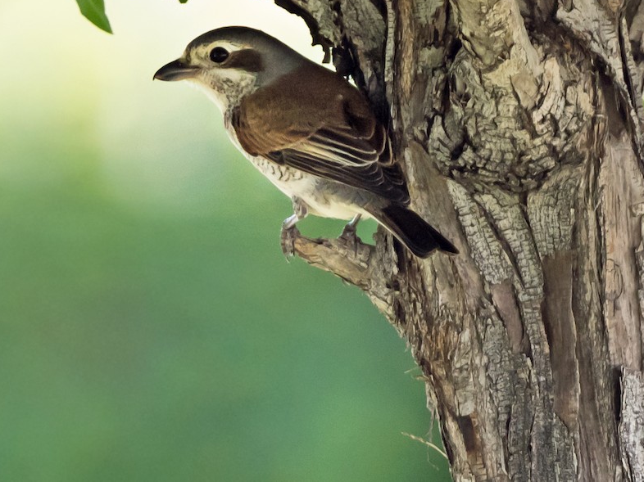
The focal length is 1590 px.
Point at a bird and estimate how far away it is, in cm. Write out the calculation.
Location: (306, 132)
Endpoints: (197, 38), (454, 252)
Size in pixels = √((454 − 197)² + (252 − 38)²) = 334 px
Actual size ≈ 15.0 cm
Depth = focal length × actual size / size in pixels = 1590 × 15.0 / 334 = 71.4 cm
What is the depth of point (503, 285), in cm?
59.3
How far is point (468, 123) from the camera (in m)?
0.586
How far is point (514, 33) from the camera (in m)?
0.559
